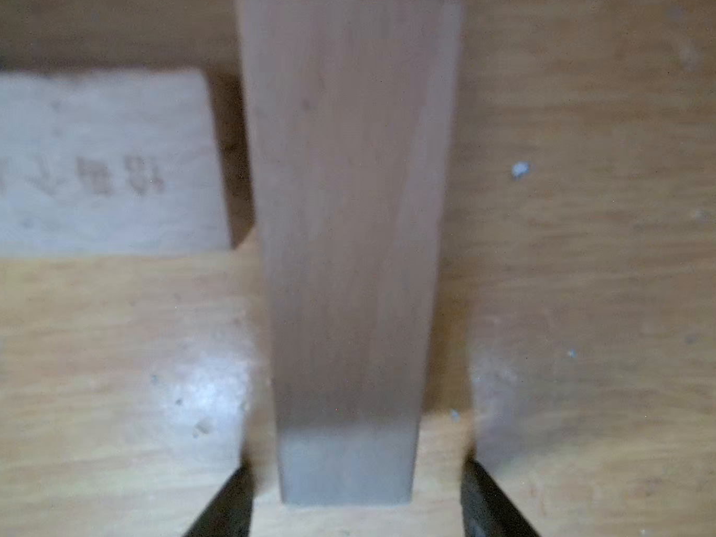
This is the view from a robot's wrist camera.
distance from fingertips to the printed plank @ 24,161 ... 0.093 metres
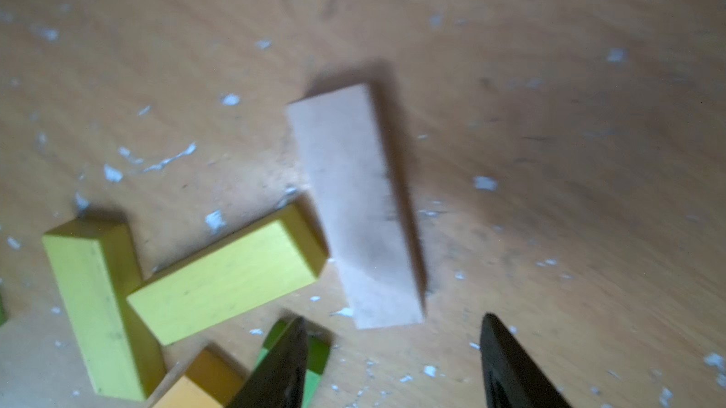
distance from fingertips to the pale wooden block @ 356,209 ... 0.038 metres
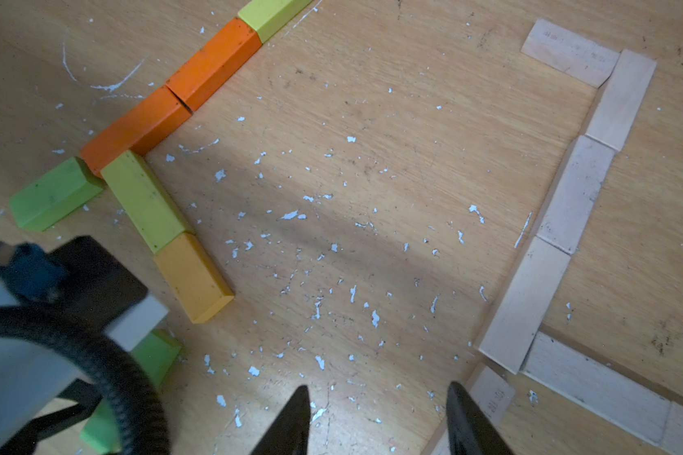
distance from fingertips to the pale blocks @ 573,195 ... 0.208 metres
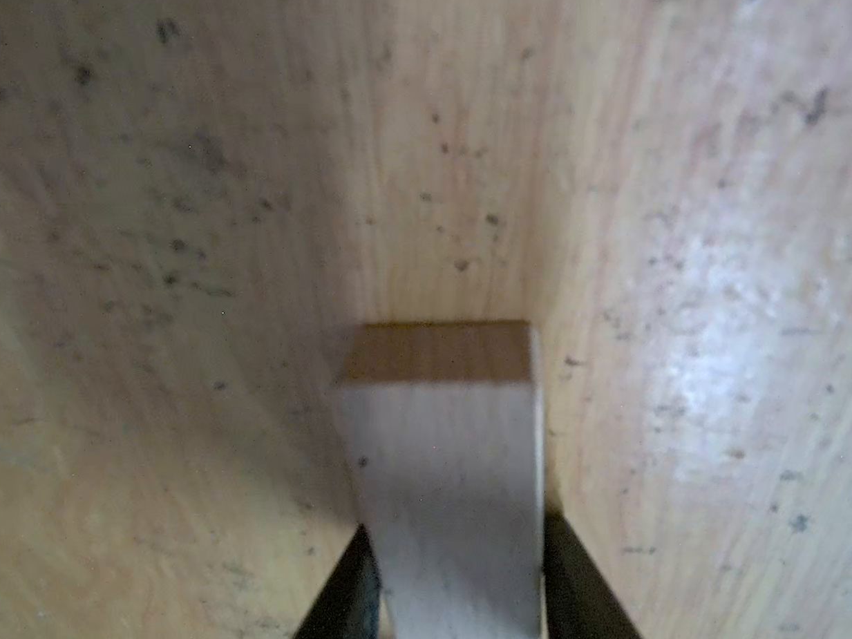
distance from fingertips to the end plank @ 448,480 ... 0.033 metres
